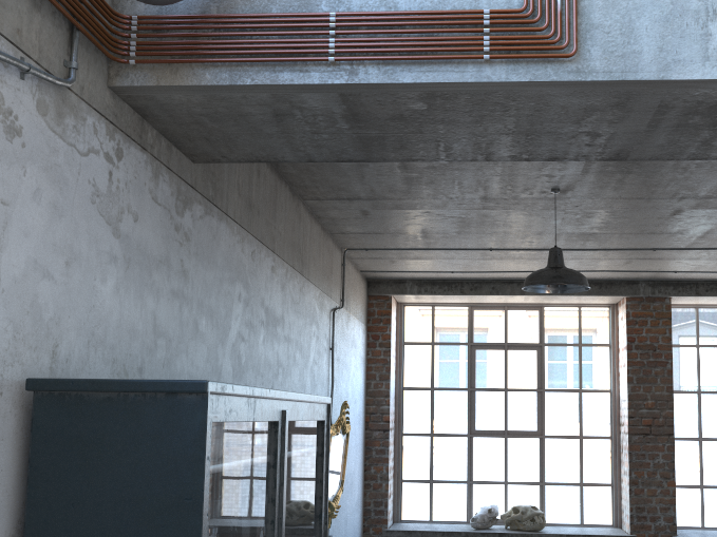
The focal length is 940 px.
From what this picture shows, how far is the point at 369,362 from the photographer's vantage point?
11.7 meters

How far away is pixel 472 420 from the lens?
12192 mm

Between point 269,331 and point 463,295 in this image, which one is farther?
point 463,295

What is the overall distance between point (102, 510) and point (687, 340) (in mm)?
10478

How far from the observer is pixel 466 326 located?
1241cm

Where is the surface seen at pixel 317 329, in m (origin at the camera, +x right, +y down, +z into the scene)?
(-0.36, 0.54, 8.20)

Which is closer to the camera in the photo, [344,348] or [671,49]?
[671,49]

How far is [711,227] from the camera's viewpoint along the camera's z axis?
8.14 m

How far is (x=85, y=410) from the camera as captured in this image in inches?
114

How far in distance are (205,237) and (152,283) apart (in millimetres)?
814

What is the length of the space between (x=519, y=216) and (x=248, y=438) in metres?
4.90

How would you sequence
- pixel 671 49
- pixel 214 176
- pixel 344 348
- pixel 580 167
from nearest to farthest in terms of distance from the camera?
pixel 671 49, pixel 214 176, pixel 580 167, pixel 344 348

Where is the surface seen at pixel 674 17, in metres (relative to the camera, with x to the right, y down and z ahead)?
(1.16, -0.92, 3.39)

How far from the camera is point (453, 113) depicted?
3.82 metres

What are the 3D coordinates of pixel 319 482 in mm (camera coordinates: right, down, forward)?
(-207, 1144, 5000)

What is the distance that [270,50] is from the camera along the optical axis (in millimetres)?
3540

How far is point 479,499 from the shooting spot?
12.0m

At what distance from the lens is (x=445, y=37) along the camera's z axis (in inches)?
136

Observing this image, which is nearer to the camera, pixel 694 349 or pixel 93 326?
pixel 93 326

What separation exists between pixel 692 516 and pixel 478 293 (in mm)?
3955

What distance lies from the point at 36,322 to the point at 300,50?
1.36 metres

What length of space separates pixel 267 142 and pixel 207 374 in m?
1.34

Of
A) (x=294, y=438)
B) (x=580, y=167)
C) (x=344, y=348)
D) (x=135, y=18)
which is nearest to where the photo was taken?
(x=135, y=18)
